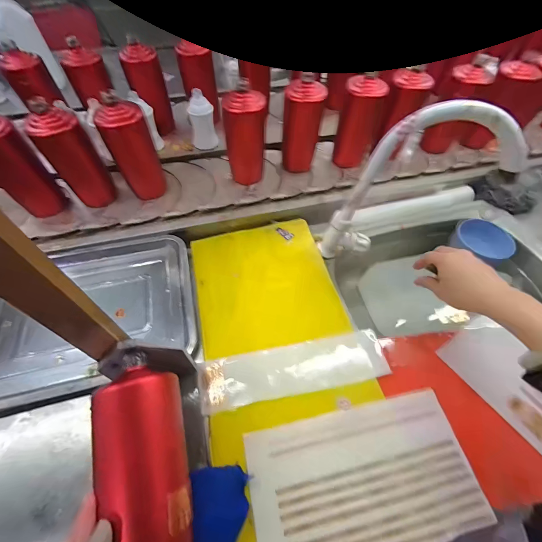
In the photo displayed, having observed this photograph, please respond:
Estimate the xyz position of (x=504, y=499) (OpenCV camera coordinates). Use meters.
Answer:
(0.298, 0.292, 0.352)

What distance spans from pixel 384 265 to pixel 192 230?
0.437 meters

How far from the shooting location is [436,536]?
0.306 metres

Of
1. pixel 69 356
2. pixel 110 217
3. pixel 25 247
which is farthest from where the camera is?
pixel 110 217

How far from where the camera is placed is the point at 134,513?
0.236m

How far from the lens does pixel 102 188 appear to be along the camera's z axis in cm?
59.1

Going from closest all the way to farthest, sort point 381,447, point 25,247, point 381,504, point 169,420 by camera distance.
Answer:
point 25,247 → point 169,420 → point 381,504 → point 381,447

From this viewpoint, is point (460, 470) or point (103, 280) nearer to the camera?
point (460, 470)

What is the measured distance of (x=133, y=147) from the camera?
510mm

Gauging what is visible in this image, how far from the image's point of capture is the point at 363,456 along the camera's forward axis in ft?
1.175

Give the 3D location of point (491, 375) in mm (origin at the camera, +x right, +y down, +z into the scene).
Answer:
(331, 157, 413)

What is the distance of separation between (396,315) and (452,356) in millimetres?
196

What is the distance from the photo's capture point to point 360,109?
1.856 feet

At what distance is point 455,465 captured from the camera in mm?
346

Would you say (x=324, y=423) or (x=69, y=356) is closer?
(x=324, y=423)

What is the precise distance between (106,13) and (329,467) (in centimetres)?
208.6

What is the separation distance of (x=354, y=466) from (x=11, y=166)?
2.495 feet

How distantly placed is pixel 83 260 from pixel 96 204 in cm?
15.0

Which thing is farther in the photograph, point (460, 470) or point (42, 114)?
point (42, 114)

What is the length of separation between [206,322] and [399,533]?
35.7 cm

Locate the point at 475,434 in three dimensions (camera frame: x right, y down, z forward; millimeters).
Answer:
(287, 229, 385)

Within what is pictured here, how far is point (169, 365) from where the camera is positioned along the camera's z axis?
0.398 meters

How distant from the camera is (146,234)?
0.560m
